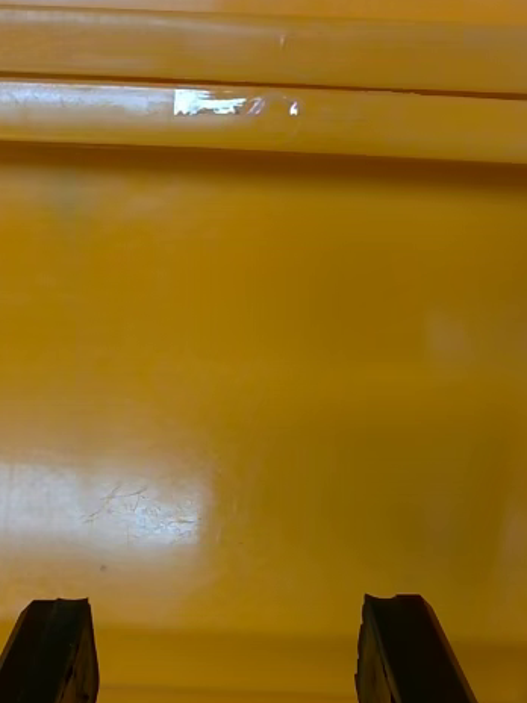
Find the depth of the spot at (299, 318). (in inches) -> 9.3
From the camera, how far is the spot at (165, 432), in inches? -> 9.9
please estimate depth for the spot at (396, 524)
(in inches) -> 10.7
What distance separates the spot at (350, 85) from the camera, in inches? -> 5.7
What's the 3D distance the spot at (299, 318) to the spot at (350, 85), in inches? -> 4.1
